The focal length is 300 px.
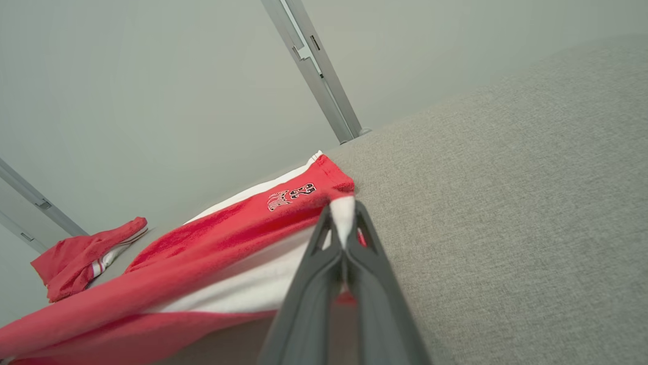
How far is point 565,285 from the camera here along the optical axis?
0.163 m

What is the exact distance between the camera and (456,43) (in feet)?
2.246

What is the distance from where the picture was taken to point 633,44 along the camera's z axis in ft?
1.077

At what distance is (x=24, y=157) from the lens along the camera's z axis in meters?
0.927

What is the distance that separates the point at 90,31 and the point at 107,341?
2.756 feet

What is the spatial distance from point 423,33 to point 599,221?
2.042 feet

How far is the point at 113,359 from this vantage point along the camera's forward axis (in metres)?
0.187

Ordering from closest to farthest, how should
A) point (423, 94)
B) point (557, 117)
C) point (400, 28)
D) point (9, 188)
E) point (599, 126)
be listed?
point (599, 126) → point (557, 117) → point (400, 28) → point (423, 94) → point (9, 188)

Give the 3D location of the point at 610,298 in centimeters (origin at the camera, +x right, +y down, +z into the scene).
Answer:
(15.0, 6.1, 14.7)

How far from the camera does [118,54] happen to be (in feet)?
2.455

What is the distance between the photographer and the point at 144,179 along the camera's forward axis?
944 millimetres

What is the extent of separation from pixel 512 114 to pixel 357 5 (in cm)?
49.1

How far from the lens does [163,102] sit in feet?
2.655

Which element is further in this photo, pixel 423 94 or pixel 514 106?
pixel 423 94

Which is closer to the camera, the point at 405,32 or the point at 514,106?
the point at 514,106

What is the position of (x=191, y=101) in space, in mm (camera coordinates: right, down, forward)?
(-347, -215, 802)

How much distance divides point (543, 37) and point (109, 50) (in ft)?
3.394

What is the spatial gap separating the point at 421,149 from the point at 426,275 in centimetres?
17.1

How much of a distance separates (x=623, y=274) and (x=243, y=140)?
819 millimetres

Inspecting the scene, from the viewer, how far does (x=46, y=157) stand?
0.924m

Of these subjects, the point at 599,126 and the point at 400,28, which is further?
the point at 400,28

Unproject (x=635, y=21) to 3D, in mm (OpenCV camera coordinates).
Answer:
(700, -364, 621)

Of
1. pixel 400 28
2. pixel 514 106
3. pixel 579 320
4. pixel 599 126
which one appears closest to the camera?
pixel 579 320
